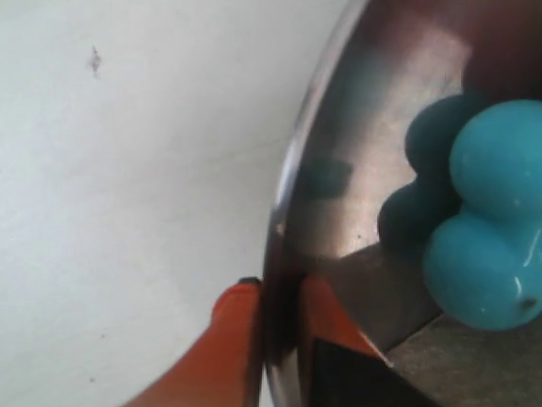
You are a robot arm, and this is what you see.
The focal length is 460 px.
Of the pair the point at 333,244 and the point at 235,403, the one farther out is the point at 333,244.
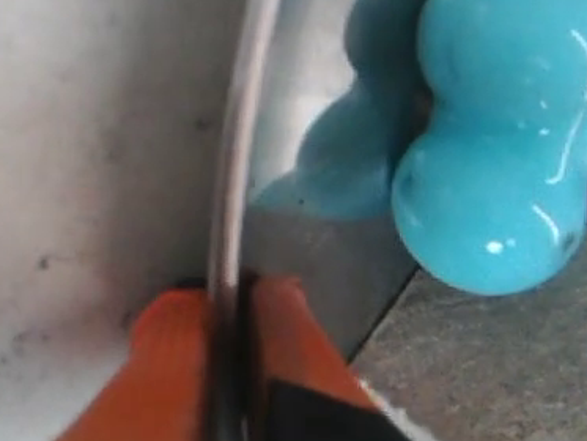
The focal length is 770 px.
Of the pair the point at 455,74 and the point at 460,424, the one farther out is the point at 460,424.
